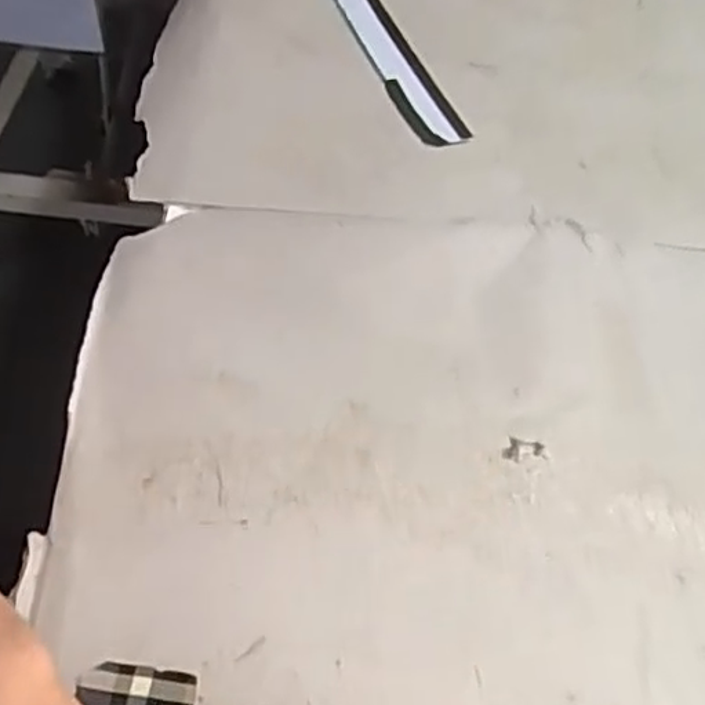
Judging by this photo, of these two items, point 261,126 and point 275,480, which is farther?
point 261,126

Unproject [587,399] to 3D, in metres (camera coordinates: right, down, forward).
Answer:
(0.103, 0.020, 0.382)

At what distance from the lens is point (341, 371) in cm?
36.9

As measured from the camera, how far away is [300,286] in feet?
1.290

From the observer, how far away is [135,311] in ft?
1.240

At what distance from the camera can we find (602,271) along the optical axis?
416mm

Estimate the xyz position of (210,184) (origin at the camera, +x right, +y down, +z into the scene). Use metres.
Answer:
(-0.070, -0.083, 0.414)

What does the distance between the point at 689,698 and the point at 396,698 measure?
0.106 metres

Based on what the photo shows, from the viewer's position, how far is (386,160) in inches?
17.26

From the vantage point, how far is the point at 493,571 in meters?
0.336

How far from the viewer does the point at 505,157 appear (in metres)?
0.465

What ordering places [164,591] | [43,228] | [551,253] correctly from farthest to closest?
1. [43,228]
2. [551,253]
3. [164,591]

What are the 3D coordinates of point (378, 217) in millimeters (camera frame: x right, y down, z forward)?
(13, -67, 415)

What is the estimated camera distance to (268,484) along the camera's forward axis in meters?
0.339

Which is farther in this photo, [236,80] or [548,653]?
[236,80]

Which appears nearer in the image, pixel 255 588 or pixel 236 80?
pixel 255 588

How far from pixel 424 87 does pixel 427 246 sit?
117 millimetres

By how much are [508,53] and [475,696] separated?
0.350m

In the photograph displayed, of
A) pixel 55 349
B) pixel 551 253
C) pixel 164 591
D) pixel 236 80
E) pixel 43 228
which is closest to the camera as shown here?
pixel 164 591

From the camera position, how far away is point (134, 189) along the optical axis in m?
0.414

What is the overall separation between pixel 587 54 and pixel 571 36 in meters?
0.015

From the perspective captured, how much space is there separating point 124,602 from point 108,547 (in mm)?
21

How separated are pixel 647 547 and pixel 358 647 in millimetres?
122
